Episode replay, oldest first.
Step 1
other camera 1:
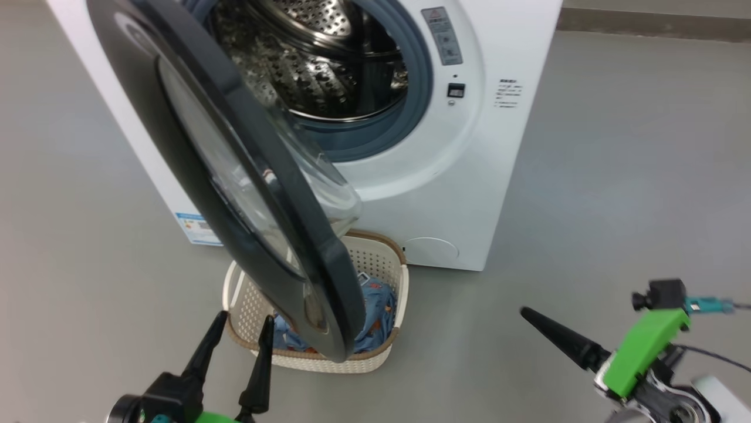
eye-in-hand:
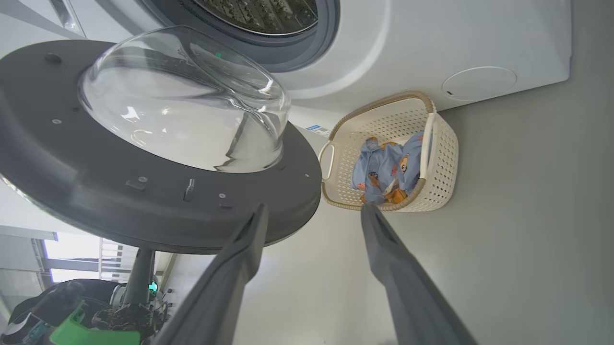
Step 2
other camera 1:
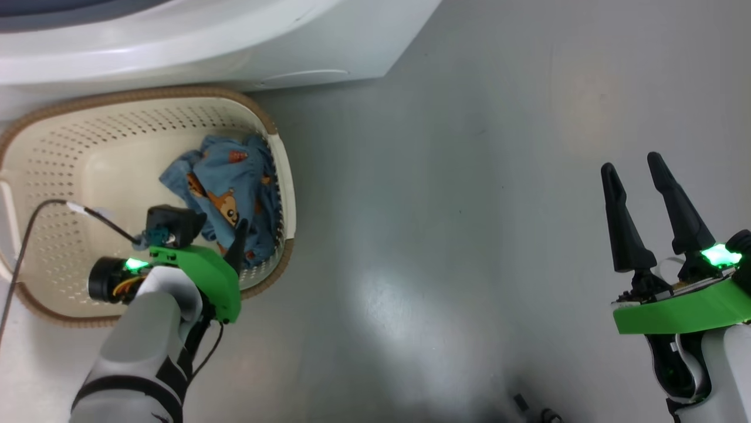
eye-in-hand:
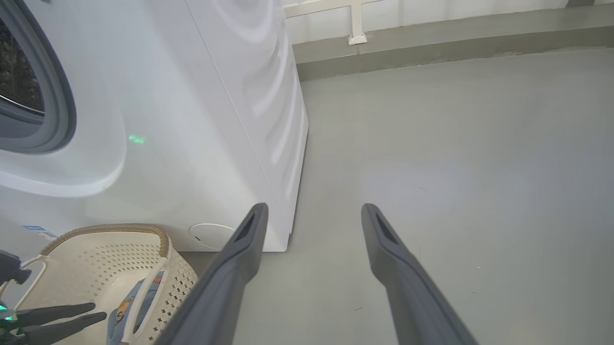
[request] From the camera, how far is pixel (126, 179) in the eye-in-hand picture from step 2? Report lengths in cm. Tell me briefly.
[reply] Roughly 31 centimetres.
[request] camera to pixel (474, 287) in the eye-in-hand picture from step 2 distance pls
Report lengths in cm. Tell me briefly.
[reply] About 35 centimetres.
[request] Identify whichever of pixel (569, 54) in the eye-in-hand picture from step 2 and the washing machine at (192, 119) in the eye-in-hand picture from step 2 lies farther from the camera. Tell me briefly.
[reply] It's pixel (569, 54) in the eye-in-hand picture from step 2.
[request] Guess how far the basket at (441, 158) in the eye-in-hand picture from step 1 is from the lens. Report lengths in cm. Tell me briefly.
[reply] Estimated at 38 centimetres.
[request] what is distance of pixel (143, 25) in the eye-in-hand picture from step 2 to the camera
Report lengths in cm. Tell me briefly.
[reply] Roughly 17 centimetres.
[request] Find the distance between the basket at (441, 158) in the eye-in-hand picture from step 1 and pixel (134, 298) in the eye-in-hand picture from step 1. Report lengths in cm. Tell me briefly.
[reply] approx 44 centimetres
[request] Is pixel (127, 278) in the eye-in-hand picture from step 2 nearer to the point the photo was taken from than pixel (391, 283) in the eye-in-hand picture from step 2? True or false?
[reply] false
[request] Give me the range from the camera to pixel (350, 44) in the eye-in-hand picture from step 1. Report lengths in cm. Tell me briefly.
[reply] Close to 37 centimetres.
